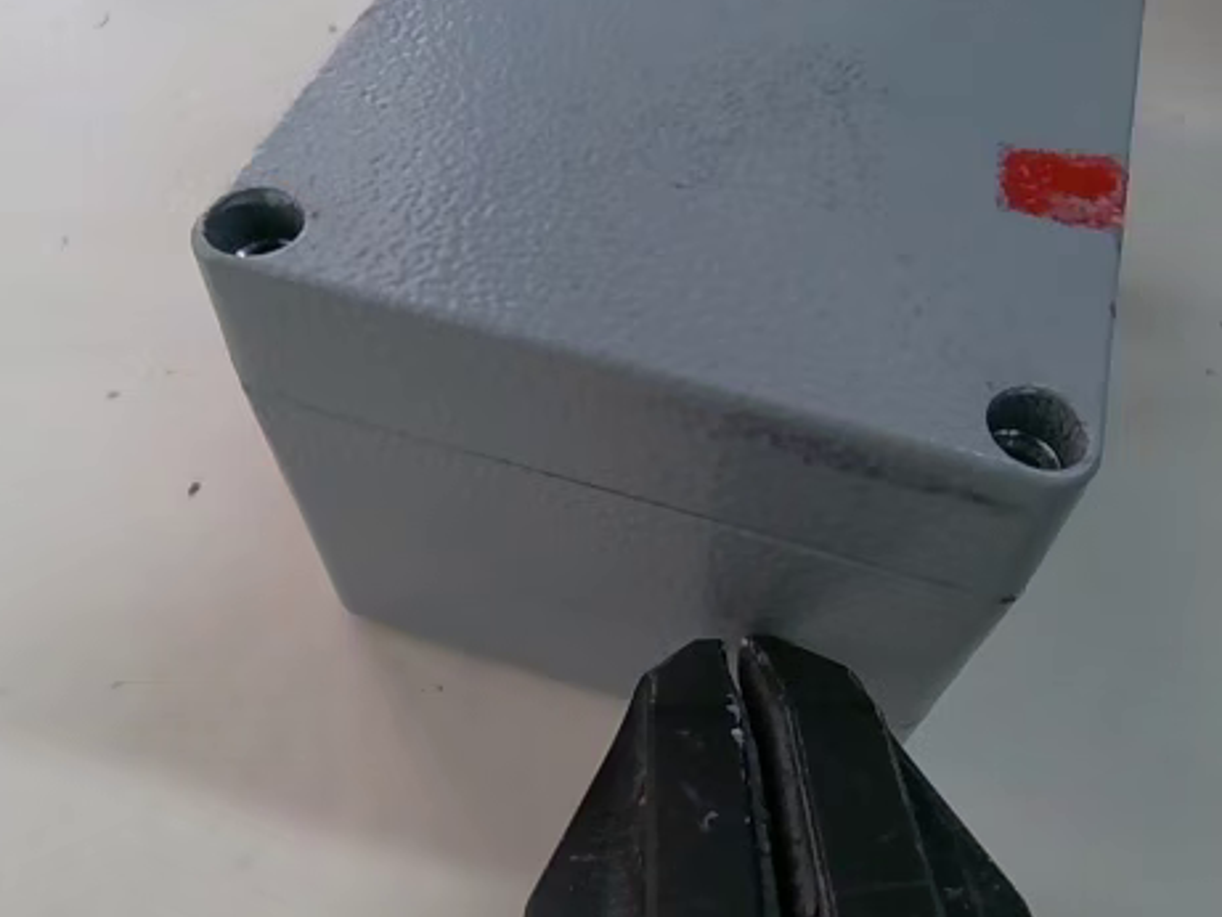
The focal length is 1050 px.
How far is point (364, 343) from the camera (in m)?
0.08
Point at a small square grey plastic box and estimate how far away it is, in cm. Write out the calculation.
Position in the image: (666, 295)
Edges: (200, 264), (1110, 349)
Size in the image = √((1110 - 200)² + (349 - 264)²) = 914 px
Real size ≈ 6.8 cm
Distance from the camera = focal length · real size / size in the image = 1050 · 6.8 / 914 = 7.8 cm
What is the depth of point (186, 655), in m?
0.13
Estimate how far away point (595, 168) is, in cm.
8.3
